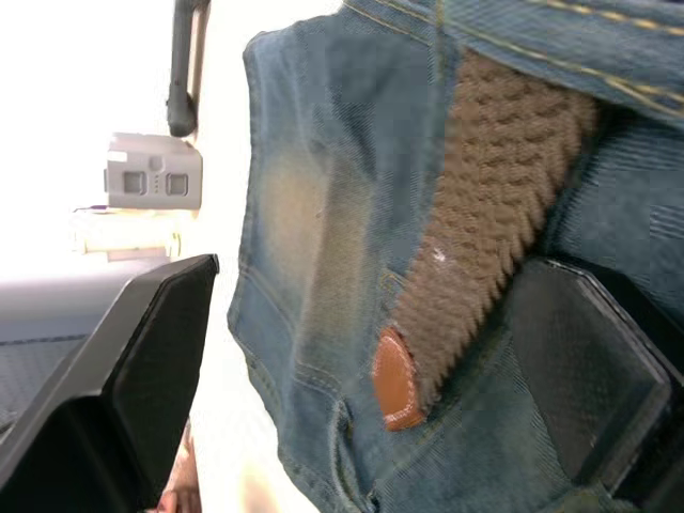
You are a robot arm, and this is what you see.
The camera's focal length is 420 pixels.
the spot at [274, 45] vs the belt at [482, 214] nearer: belt at [482, 214]
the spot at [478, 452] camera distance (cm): 11
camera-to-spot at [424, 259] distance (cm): 12
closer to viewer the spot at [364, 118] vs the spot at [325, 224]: spot at [364, 118]
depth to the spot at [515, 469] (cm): 10
